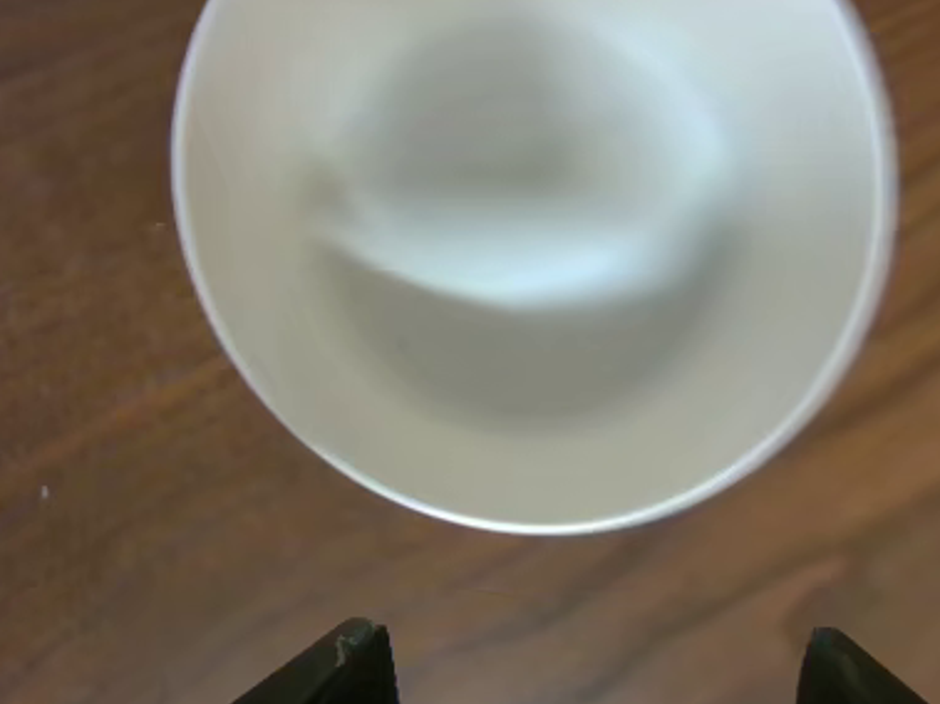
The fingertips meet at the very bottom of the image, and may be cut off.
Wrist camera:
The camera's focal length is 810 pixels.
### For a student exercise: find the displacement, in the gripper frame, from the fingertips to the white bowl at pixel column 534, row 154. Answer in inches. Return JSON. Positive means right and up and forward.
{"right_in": -0.5, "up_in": 1.8, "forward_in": 4.5}

